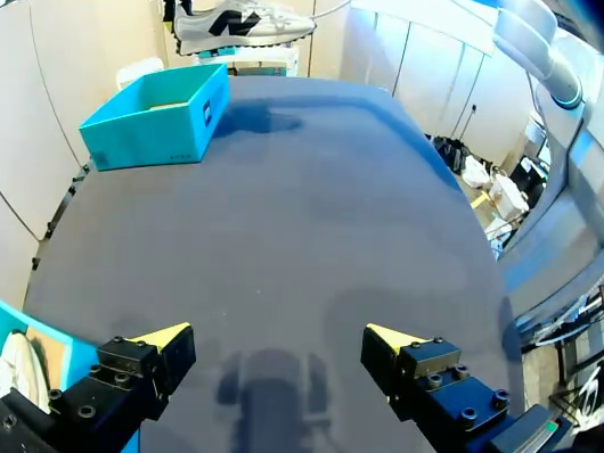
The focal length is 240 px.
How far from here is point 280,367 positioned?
0.256 m

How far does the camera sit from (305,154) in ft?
1.718

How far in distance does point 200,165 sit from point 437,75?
233.2cm

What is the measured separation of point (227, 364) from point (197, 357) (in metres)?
0.039

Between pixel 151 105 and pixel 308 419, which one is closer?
pixel 308 419

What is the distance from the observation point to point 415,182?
1.681ft

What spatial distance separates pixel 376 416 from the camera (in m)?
0.222

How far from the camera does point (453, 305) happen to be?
12.90 inches

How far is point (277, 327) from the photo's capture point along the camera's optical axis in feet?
0.945

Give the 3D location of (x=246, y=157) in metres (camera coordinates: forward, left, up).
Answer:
(0.498, 0.117, 0.150)

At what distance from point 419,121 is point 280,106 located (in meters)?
2.062

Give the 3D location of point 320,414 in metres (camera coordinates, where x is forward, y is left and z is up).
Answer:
(0.221, -0.028, -0.222)

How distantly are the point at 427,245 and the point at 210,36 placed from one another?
57.8 cm

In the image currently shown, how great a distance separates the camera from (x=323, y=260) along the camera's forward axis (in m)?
0.358

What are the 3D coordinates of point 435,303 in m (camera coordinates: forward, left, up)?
(0.329, -0.217, -0.119)

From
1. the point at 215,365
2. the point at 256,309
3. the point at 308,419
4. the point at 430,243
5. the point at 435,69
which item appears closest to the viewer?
the point at 308,419

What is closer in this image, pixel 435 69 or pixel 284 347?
pixel 284 347

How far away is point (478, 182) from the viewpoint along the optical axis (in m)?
1.920

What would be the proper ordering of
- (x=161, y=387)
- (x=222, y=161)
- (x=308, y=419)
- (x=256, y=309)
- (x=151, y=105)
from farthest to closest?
(x=151, y=105) > (x=222, y=161) > (x=256, y=309) > (x=308, y=419) > (x=161, y=387)

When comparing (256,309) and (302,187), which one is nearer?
(256,309)

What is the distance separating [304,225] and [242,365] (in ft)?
0.773

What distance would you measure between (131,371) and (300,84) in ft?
3.285

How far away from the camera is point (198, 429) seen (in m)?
0.188
